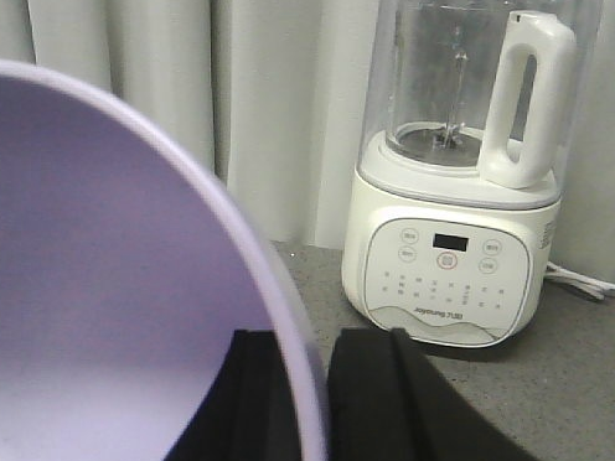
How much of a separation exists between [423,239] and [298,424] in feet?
1.59

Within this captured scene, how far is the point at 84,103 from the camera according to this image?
0.11m

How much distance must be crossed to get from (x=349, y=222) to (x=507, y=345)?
20.7 cm

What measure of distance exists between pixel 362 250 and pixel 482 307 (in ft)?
0.40

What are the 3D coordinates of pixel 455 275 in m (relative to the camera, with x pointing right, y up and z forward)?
(0.136, -0.042, 0.565)

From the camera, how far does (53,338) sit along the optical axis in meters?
0.17

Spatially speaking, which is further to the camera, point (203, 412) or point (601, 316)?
point (601, 316)

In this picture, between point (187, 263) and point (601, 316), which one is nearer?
point (187, 263)

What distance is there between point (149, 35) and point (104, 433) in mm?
664

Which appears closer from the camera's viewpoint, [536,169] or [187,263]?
[187,263]

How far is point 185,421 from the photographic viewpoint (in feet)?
0.51

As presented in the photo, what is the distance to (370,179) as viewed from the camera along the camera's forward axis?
1.897 feet

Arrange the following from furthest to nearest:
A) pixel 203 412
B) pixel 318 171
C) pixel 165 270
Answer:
pixel 318 171 > pixel 165 270 > pixel 203 412

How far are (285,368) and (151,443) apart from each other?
82 mm

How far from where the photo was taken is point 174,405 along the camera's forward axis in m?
0.16

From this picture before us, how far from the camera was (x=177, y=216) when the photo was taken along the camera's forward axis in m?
0.14

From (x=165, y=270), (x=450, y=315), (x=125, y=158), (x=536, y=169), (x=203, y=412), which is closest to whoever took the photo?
(x=203, y=412)

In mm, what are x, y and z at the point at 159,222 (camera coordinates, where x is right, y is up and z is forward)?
(-34, 2, 142)

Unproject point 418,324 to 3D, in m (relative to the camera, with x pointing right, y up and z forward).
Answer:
(0.107, -0.090, 0.595)

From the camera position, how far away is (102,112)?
0.371 feet

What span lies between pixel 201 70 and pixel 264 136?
109 millimetres

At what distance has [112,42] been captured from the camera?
2.500ft

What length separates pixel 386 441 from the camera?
8.6cm
